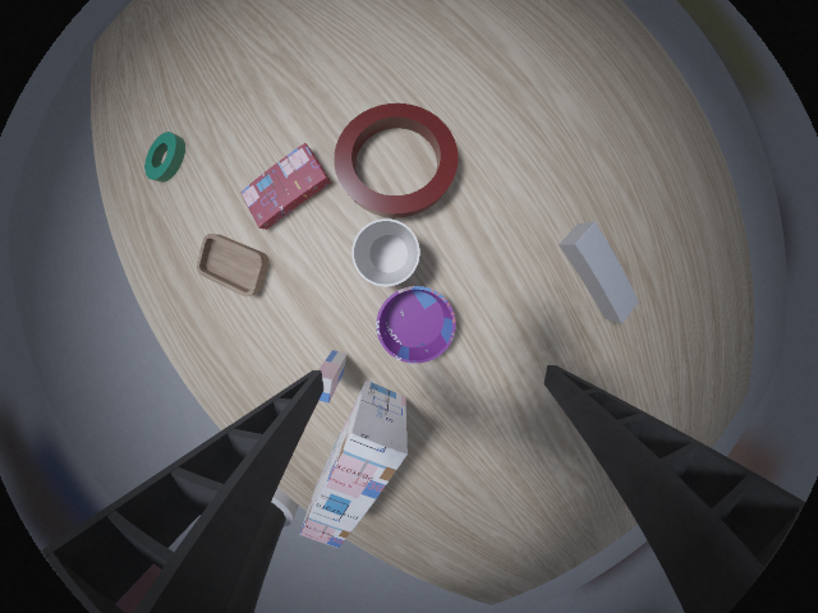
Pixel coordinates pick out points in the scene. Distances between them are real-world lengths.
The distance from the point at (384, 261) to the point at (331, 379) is 0.113 m.
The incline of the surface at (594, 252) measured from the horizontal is 0°.
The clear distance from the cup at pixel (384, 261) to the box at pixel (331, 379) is 0.079 m.
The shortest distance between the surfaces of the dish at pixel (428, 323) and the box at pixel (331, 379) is 0.040 m.
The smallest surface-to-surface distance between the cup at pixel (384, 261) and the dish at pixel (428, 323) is 0.008 m.
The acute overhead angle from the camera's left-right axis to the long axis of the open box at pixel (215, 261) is 23°.
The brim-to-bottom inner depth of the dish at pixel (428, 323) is 0.024 m.
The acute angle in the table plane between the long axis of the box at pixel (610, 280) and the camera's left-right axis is 46°.
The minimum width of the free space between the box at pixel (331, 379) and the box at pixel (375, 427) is 0.023 m.
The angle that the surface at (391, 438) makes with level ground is 90°.
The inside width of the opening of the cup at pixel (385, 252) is 0.047 m.
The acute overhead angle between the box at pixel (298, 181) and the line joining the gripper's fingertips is 31°.
